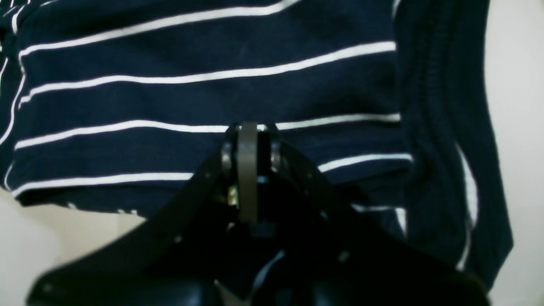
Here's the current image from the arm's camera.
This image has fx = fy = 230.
More than 220 mm between the camera and point [539, 52]? Yes or no? No
what is distance of point [524, 223] to the camera
Use mm. A rough figure will do. 102 mm
I want to know how far point [531, 130] is from the camera. Use mm. A rough figure will do. 99 mm
